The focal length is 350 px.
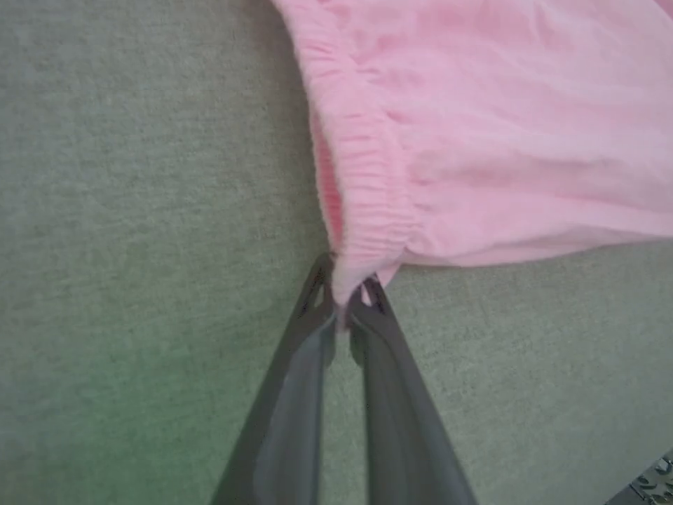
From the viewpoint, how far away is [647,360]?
0.172 metres

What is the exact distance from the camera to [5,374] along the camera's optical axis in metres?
0.085

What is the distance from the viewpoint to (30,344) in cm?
8.7

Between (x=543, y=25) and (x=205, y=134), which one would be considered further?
(x=543, y=25)

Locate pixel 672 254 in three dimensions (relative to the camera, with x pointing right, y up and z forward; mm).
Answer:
(184, -1, 186)

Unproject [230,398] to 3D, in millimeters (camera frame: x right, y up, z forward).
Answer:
(-32, -43, 103)

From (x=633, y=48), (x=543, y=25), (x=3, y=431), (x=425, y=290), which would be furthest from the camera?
(x=633, y=48)

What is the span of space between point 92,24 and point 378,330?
0.127 m

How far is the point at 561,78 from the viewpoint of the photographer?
15.7cm

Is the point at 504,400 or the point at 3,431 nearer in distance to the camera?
the point at 3,431

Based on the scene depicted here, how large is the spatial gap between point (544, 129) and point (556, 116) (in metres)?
0.012

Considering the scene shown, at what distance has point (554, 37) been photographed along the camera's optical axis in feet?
0.519

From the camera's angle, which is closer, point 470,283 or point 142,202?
point 142,202

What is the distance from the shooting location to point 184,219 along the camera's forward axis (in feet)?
0.337

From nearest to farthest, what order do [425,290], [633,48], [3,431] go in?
[3,431], [425,290], [633,48]

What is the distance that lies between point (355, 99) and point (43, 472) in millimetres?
139

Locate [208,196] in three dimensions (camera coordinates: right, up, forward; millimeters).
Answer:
(-40, 18, 106)

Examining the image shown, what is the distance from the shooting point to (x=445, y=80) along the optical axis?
0.134 meters

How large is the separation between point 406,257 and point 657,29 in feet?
0.718

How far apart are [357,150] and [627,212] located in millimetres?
152

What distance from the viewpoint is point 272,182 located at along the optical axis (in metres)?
0.113

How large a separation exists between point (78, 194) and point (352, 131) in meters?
0.083

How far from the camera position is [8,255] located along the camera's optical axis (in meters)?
0.087
